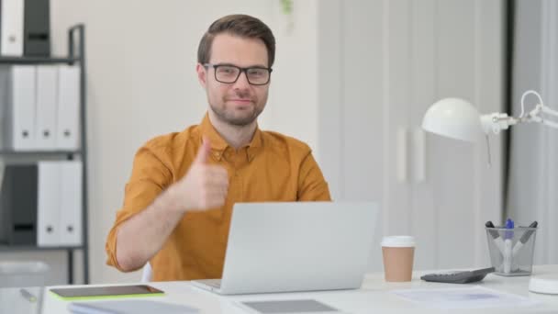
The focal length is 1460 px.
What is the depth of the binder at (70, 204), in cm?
600.8
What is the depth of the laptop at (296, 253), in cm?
301.5
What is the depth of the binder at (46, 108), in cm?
597.9
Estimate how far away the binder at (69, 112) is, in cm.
600.8
